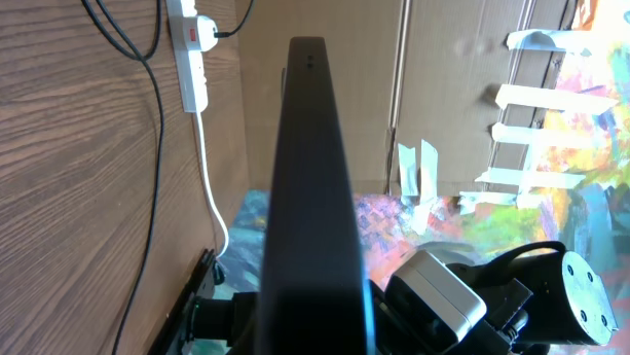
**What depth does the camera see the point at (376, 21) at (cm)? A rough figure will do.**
85cm

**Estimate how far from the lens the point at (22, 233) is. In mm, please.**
265mm

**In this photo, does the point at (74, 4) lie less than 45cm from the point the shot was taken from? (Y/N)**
Y

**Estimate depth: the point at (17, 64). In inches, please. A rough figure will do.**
10in

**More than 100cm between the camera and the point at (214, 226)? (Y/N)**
N

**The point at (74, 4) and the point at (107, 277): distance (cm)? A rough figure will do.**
28cm

